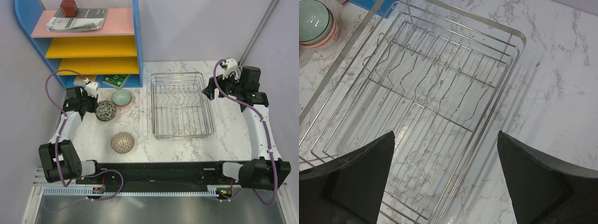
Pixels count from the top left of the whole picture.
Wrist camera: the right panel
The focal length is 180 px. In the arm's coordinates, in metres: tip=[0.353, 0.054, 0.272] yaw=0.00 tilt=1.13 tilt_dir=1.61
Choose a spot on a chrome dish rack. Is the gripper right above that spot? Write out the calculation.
Chrome dish rack: at (511, 70)
Spot straight below the gripper: (456, 152)
Error right in the picture ≈ 0.111 m
Error up in the picture ≈ 0.147 m
Picture right, in the arm's axes = (cos(yaw), sin(yaw)) = (cos(0.00), sin(0.00)) = (1.000, 0.000)
Picture up, in the arm's axes = (-sin(yaw), cos(yaw)) = (0.000, 1.000)
Move = error right × picture right + error up × picture up = 0.111 × (1.000, 0.000) + 0.147 × (0.000, 1.000) = (0.111, 0.147) m
Goal = tip + move = (0.353, 0.054) + (0.111, 0.147) = (0.464, 0.201) m
Length of the move = √(0.111² + 0.147²) = 0.184 m
Lined up (within 0.02 m)? 0.184 ≥ 0.02, so no
